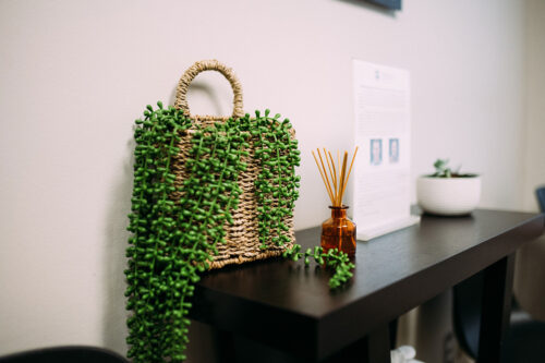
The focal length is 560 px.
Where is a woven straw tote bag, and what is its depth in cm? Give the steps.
Pixel: (249, 204)
Endpoints: (196, 62), (251, 261)
Apparent size = sqrt((251 - 196)^2 + (261 - 62)^2) = 206 px
Real size: about 27.9 cm
Distance from the camera = focal length * real size / apparent size = 560 * 27.9 / 206 = 75.8 cm
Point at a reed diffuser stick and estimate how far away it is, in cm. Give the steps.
Pixel: (335, 173)
Endpoints: (330, 152), (339, 206)
Apparent size = sqrt((339 - 330)^2 + (206 - 152)^2) = 55 px
Real size: about 8.7 cm
Distance from the camera = focal length * real size / apparent size = 560 * 8.7 / 55 = 88.6 cm
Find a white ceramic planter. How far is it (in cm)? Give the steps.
Pixel: (448, 194)
Endpoints: (416, 194), (480, 194)
Apparent size = 480 - 416 = 64 px
Real size: about 13.0 cm
Distance from the camera = focal length * real size / apparent size = 560 * 13.0 / 64 = 113.8 cm
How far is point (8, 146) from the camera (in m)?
0.70
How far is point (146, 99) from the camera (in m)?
0.81
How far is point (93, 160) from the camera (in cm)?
76.2
